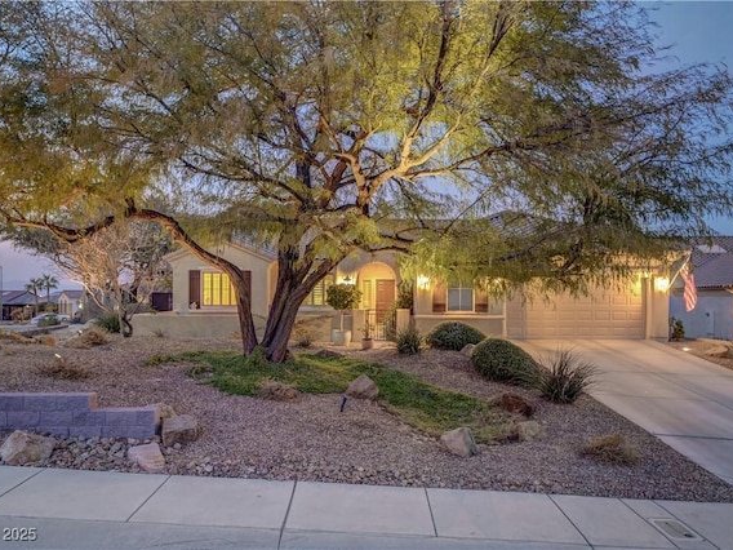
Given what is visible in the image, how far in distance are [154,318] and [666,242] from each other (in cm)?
1652

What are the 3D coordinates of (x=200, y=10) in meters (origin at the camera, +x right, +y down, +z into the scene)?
(-2.14, -3.41, 7.47)

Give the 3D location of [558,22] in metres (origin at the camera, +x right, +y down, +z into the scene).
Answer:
(2.49, -3.28, 7.44)

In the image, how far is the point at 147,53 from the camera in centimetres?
773

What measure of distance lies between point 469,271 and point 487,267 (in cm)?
29

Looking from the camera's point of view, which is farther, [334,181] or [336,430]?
[334,181]

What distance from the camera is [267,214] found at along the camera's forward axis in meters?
9.59

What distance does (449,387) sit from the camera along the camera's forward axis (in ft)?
36.5

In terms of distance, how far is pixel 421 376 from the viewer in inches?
474

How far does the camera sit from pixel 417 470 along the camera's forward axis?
631cm

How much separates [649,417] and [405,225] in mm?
5227

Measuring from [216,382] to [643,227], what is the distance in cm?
681

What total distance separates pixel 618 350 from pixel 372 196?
10.6 m

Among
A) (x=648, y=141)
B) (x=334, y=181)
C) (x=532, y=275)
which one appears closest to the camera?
(x=648, y=141)

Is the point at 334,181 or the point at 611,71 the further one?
the point at 334,181

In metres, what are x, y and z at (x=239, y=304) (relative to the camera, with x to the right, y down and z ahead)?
(-2.54, 0.58, 11.56)

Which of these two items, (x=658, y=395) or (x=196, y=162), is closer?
(x=196, y=162)

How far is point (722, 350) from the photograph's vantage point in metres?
16.0

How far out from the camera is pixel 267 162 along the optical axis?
32.0ft

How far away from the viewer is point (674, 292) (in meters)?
25.4

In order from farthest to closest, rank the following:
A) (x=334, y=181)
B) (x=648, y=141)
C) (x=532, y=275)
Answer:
(x=334, y=181)
(x=532, y=275)
(x=648, y=141)

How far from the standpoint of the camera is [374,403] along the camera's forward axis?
9.08 m

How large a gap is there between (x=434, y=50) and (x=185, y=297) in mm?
17837
